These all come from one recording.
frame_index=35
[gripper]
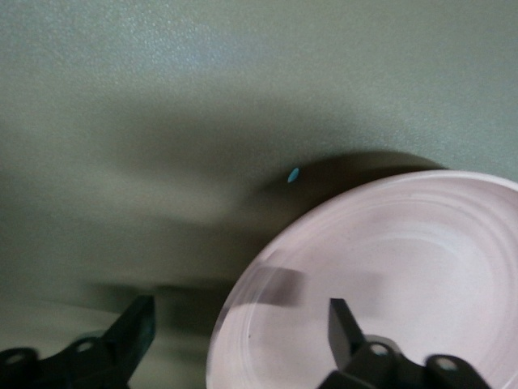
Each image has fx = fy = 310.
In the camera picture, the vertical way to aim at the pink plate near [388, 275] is up.
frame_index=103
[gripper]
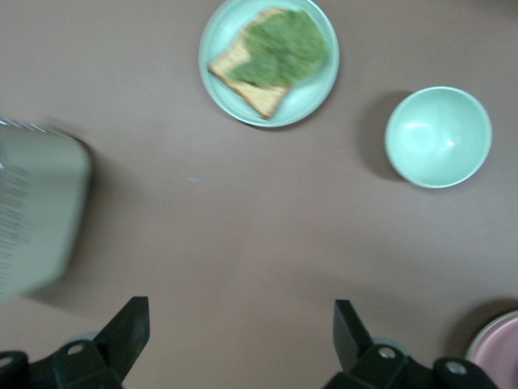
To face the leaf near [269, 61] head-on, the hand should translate 2.0 cm right and 22.9 cm up.
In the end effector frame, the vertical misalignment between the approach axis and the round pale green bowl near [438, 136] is 12.6 cm up.
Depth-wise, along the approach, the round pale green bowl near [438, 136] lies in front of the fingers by 30.5 cm.
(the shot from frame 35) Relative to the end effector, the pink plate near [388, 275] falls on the right.
